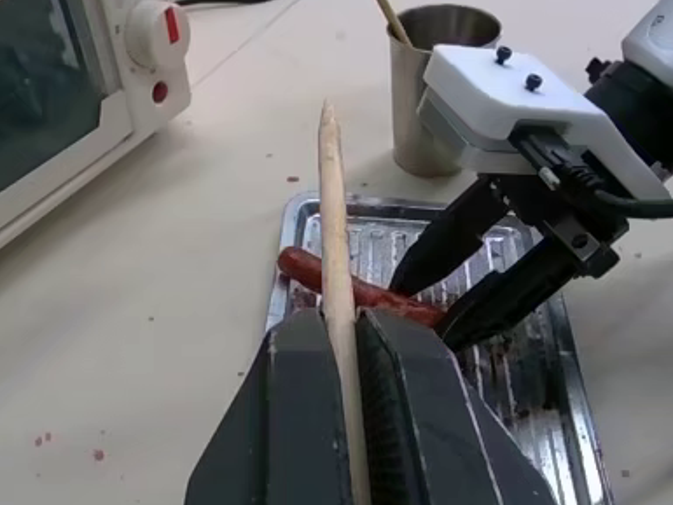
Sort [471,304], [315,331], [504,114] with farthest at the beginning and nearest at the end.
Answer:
1. [471,304]
2. [504,114]
3. [315,331]

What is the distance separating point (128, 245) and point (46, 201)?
0.163 feet

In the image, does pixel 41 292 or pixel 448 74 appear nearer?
pixel 448 74

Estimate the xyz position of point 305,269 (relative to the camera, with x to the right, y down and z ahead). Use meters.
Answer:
(-0.017, 0.009, 0.340)

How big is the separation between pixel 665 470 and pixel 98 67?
1.092 feet

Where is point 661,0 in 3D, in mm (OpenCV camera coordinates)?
(124, -96, 278)

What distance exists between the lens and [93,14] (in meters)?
0.354

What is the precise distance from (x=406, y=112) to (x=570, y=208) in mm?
161

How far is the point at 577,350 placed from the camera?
325 millimetres

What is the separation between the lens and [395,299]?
0.317m

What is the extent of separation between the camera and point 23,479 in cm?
27.7

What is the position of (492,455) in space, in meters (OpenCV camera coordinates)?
(0.015, 0.020, 0.067)

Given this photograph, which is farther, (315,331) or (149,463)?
(149,463)

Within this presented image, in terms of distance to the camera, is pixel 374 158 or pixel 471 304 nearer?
pixel 471 304

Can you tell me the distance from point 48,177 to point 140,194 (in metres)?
0.067

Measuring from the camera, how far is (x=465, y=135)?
254 millimetres

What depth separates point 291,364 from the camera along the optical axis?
3.05 inches

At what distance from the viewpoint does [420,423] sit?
69 millimetres

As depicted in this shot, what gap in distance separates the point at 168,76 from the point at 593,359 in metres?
0.286

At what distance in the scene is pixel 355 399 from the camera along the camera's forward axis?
0.086 meters

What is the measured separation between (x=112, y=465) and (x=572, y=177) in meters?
0.213

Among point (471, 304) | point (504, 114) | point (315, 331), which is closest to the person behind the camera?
point (315, 331)

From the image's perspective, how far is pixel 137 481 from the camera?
0.906 ft
